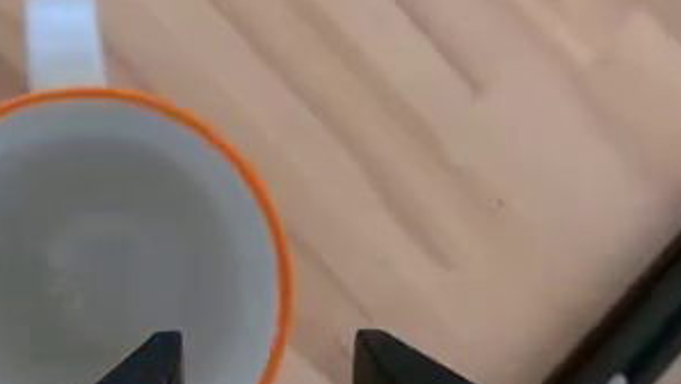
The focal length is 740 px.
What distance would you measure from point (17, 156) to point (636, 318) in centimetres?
23.4

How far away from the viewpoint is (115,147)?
154 mm

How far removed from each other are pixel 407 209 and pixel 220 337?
0.441 ft

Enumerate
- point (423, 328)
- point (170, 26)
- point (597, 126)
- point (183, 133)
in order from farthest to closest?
point (597, 126)
point (423, 328)
point (170, 26)
point (183, 133)

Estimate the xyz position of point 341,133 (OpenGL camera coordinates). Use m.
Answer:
(-0.001, 0.021, -0.274)

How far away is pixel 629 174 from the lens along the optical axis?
12.14 inches

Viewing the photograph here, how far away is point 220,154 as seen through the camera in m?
0.156

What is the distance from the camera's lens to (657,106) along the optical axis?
31.4 cm

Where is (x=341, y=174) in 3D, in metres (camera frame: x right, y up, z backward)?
(-0.001, 0.006, -0.273)

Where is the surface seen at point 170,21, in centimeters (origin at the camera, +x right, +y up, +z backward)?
(-6.0, 6.0, -25.7)

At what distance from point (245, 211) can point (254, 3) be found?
0.426ft

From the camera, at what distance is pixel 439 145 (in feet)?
0.936

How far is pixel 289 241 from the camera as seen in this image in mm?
266

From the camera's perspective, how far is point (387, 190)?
0.278 meters

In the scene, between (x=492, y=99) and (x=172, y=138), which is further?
(x=492, y=99)

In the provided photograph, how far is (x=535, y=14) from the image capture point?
0.300m

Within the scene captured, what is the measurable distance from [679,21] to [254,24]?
0.554 feet

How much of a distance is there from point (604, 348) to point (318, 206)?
117 mm

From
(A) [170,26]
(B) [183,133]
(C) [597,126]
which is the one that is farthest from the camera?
(C) [597,126]

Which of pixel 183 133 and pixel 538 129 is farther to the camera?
pixel 538 129

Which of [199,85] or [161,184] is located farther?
[199,85]

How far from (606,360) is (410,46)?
5.29 inches

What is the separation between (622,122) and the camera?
0.309m
